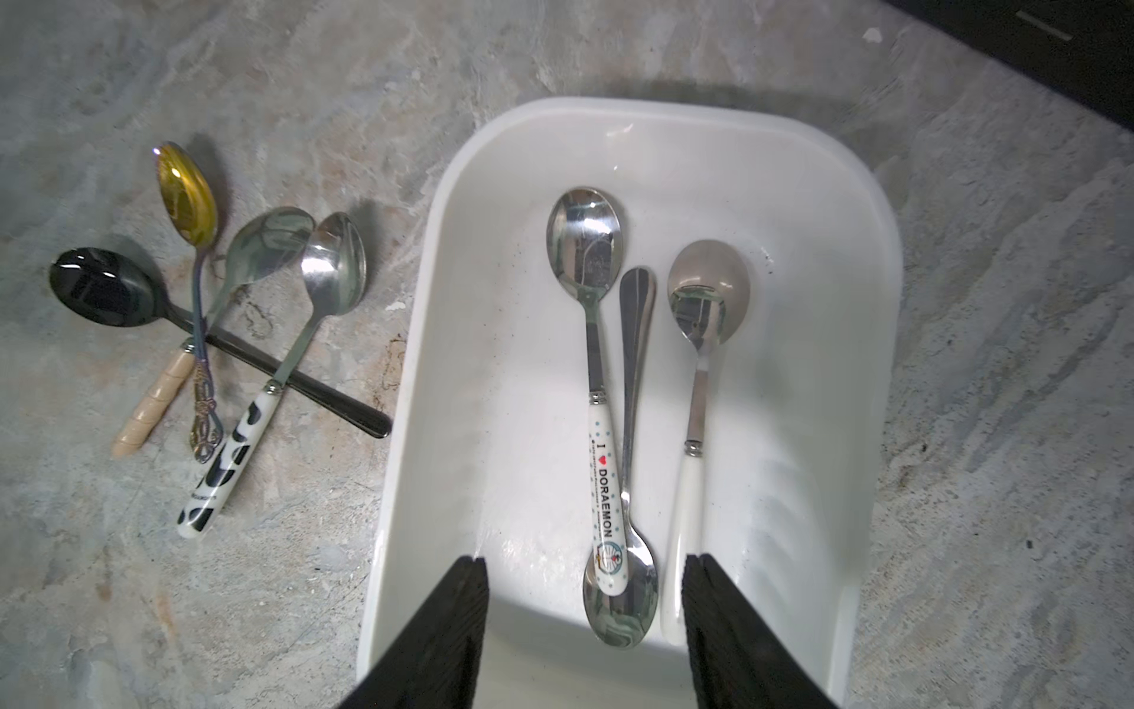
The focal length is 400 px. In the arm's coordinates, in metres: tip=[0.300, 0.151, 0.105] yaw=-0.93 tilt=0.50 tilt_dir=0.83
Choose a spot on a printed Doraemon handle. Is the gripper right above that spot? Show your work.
Printed Doraemon handle: at (600, 442)
Spot straight below the gripper: (597, 468)
Offset right in the picture ≈ 0.001 m
Offset up in the picture ≈ 0.012 m
Picture right, in the arm's axes = (cos(yaw), sin(yaw)) = (cos(-0.93), sin(-0.93)) = (0.598, -0.802)
Picture up, in the arm's axes = (-sin(yaw), cos(yaw)) = (0.802, 0.598)
Move = offset right * picture right + offset up * picture up = 0.001 * (0.598, -0.802) + 0.012 * (0.802, 0.598) = (0.010, 0.006) m
Goal = tip + move = (0.300, 0.151) + (0.010, 0.006) = (0.310, 0.157) m
Length of the move = sqrt(0.010^2 + 0.006^2) = 0.012 m
Lined up (within 0.02 m)? 0.012 < 0.02, so yes
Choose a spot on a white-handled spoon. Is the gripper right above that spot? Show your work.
White-handled spoon: at (696, 430)
Spot straight below the gripper: (597, 468)
Offset right in the picture ≈ 0.047 m
Offset up in the picture ≈ 0.018 m
Picture right, in the arm's axes = (cos(yaw), sin(yaw)) = (cos(-0.93), sin(-0.93)) = (0.598, -0.802)
Picture up, in the arm's axes = (-sin(yaw), cos(yaw)) = (0.802, 0.598)
Move = offset right * picture right + offset up * picture up = 0.047 * (0.598, -0.802) + 0.018 * (0.802, 0.598) = (0.043, -0.027) m
Goal = tip + move = (0.300, 0.151) + (0.043, -0.027) = (0.343, 0.124) m
Length of the move = sqrt(0.043^2 + (-0.027)^2) = 0.051 m
Lined up (within 0.02 m)? 0.051 >= 0.02, so no
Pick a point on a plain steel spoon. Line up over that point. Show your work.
Plain steel spoon: at (635, 368)
Spot straight below the gripper: (597, 468)
Offset right in the picture ≈ 0.018 m
Offset up in the picture ≈ 0.045 m
Picture right, in the arm's axes = (cos(yaw), sin(yaw)) = (cos(-0.93), sin(-0.93)) = (0.598, -0.802)
Picture up, in the arm's axes = (-sin(yaw), cos(yaw)) = (0.802, 0.598)
Move = offset right * picture right + offset up * picture up = 0.018 * (0.598, -0.802) + 0.045 * (0.802, 0.598) = (0.047, 0.012) m
Goal = tip + move = (0.300, 0.151) + (0.047, 0.012) = (0.347, 0.163) m
Length of the move = sqrt(0.047^2 + 0.012^2) = 0.049 m
Already lined up (within 0.02 m)? 0.049 >= 0.02, so no
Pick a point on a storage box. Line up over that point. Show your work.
Storage box: at (467, 368)
Spot straight below the gripper: (597, 468)
Offset right in the picture ≈ -0.063 m
Offset up in the picture ≈ 0.044 m
Picture right, in the arm's axes = (cos(yaw), sin(yaw)) = (cos(-0.93), sin(-0.93)) = (0.598, -0.802)
Picture up, in the arm's axes = (-sin(yaw), cos(yaw)) = (0.802, 0.598)
Move = offset right * picture right + offset up * picture up = -0.063 * (0.598, -0.802) + 0.044 * (0.802, 0.598) = (-0.002, 0.077) m
Goal = tip + move = (0.300, 0.151) + (-0.002, 0.077) = (0.298, 0.228) m
Length of the move = sqrt((-0.002)^2 + 0.077^2) = 0.077 m
Already lined up (within 0.02 m)? 0.077 >= 0.02, so no
